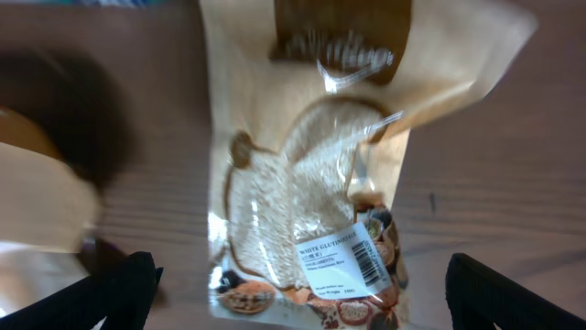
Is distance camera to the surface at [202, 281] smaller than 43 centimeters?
Yes

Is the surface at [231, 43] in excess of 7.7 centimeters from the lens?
Yes

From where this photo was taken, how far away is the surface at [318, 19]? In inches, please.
6.0 inches

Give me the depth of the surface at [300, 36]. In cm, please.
16.0 centimeters

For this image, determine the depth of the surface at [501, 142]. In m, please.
0.192 meters

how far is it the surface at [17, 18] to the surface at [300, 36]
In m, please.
0.169 meters

